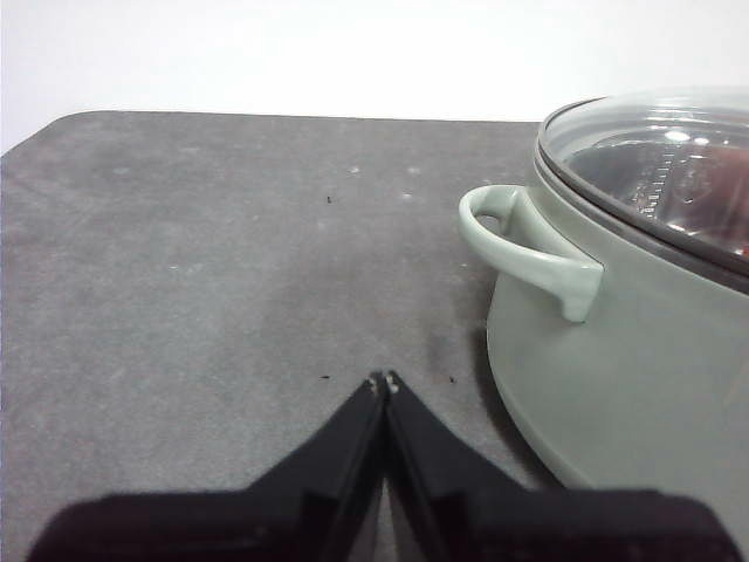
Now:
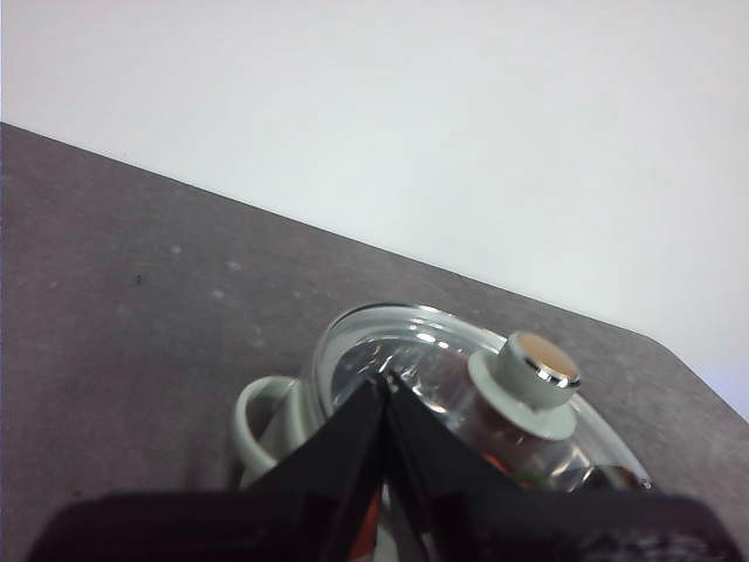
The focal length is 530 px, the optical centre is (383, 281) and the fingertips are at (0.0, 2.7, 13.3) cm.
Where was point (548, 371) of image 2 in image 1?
out of view
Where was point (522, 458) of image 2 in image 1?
out of view
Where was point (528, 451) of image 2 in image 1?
out of view
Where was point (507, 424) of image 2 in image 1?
out of view
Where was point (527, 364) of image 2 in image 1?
out of view
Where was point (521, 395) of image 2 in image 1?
out of view
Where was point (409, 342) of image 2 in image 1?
[657, 144]
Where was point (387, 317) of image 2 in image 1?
[615, 118]
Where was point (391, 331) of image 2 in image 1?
[628, 135]
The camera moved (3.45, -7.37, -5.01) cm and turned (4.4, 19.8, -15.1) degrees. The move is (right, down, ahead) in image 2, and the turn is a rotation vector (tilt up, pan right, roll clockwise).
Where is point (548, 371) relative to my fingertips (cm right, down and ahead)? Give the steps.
Match in image 1: out of view, so can't triangulate
Estimated depth ≈ 28.4 cm
Right of the camera = (x - centre x) * depth / focal length = (548 - 383) * 28.4 / 530 = 8.8 cm
Down from the camera = (y - centre y) * depth / focal length = (371 - 281) * 28.4 / 530 = 4.8 cm
Offset = (right, down, depth) - fingertips = (8.8, 4.8, 28.4) - (0.0, 2.7, 13.3) = (8.8, 2.1, 15.1) cm
Between the fingers? no
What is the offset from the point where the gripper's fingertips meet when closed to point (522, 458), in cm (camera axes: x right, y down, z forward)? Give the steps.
Match in image 1: out of view, so can't triangulate
Estimated depth ≈ 29.9 cm
Right of the camera = (x - centre x) * depth / focal length = (522 - 383) * 29.9 / 530 = 7.8 cm
Down from the camera = (y - centre y) * depth / focal length = (458 - 281) * 29.9 / 530 = 10.0 cm
Offset = (right, down, depth) - fingertips = (7.8, 10.0, 29.9) - (0.0, 2.7, 13.3) = (7.8, 7.3, 16.6) cm
Between the fingers? no
